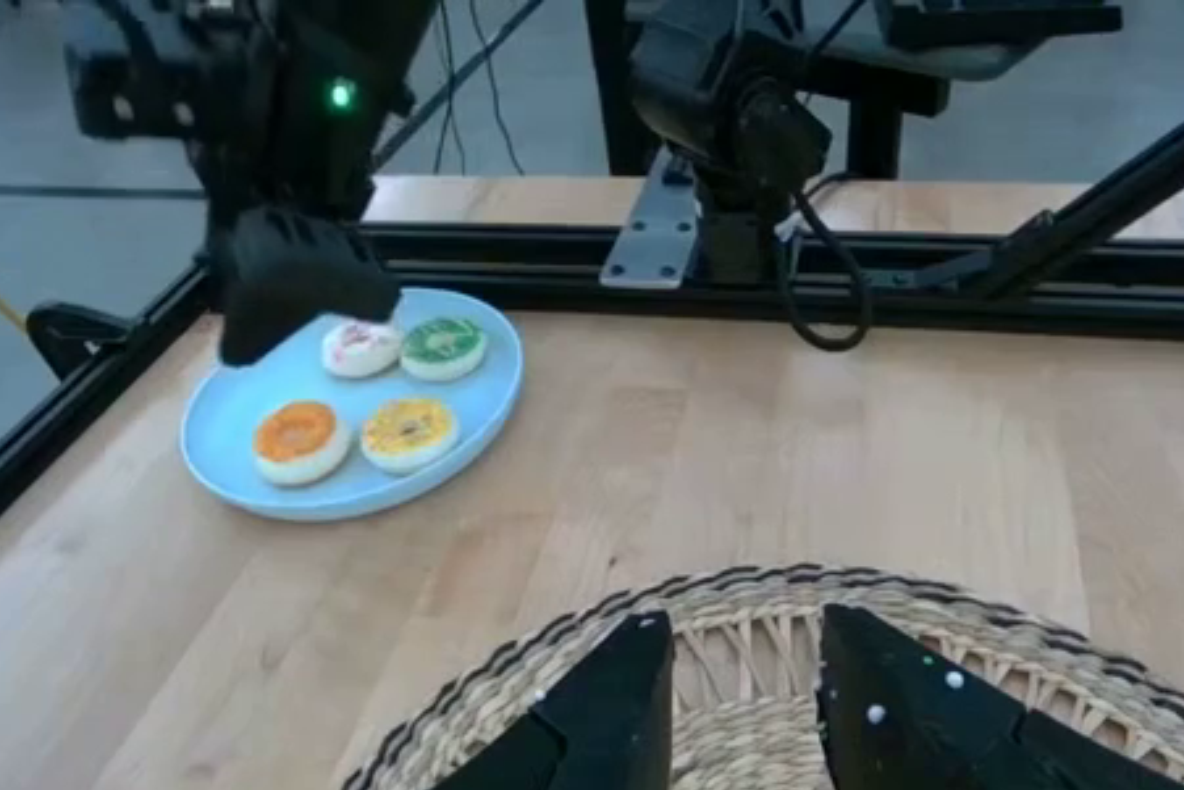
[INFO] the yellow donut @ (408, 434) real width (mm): 46
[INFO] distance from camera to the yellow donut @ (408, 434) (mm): 430
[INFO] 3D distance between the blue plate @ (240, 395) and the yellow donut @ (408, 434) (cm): 12.6
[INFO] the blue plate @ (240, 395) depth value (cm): 48.2
